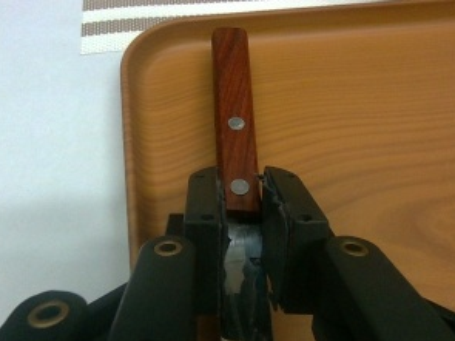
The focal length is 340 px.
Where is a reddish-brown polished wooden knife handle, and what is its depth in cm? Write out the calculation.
Pixel: (233, 96)
Edge pixels: (215, 123), (252, 120)
Apparent span = √((252 − 215)² + (123 − 120)²) = 37 px
Real span ≈ 1.2 cm
Depth = focal length × real span ÷ apparent span = 340 × 1.2 ÷ 37 = 11.0 cm
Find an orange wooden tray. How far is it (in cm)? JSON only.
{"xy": [394, 84], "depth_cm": 16.0}
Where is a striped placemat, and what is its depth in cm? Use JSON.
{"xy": [114, 19], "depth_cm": 18.6}
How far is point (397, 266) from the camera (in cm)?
11.7
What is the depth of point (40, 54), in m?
0.170
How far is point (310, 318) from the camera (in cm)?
9.5
